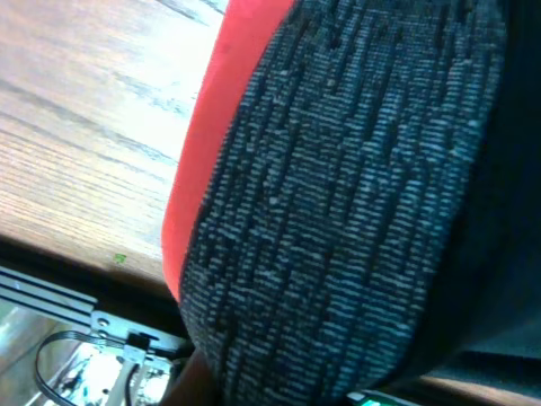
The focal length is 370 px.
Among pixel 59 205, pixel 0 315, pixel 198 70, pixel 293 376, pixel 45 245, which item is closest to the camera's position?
pixel 293 376

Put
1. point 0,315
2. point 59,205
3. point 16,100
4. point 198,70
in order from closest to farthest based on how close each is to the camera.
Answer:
point 198,70
point 16,100
point 59,205
point 0,315

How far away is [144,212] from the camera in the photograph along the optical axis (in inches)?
8.72

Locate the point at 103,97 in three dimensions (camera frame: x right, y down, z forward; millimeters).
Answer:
(-80, -50, 171)

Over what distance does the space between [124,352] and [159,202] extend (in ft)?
0.535

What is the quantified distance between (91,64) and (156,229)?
10.6 centimetres

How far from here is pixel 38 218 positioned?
9.51 inches

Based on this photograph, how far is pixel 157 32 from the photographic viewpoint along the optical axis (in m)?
0.147

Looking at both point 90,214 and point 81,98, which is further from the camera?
point 90,214

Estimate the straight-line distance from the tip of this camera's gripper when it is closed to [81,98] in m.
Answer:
0.145

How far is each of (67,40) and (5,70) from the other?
0.139 ft

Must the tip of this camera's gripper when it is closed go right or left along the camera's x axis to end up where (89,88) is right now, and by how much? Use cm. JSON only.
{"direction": "left", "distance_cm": 8.1}

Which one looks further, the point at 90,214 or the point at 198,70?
the point at 90,214

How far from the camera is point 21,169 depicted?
212 millimetres

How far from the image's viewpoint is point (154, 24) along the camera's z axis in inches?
5.73

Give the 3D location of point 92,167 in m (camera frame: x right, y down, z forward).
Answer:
(-0.101, -0.020, 0.203)

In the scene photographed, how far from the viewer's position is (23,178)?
0.217 metres

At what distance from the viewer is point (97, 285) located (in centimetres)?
27.6

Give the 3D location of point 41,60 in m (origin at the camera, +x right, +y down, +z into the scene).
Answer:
(-0.106, -0.066, 0.163)

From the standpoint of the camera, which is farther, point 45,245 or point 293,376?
point 45,245

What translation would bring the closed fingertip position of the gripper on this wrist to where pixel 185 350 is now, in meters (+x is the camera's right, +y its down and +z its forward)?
(-0.062, 0.082, 0.189)

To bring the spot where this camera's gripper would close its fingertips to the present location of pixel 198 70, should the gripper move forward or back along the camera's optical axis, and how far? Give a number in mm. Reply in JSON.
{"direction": "forward", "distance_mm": 61}

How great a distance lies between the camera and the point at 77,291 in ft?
0.887

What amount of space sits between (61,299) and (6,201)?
0.088m

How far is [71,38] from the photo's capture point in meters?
0.154

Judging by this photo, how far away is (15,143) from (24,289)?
0.451ft

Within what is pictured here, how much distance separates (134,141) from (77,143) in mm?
35
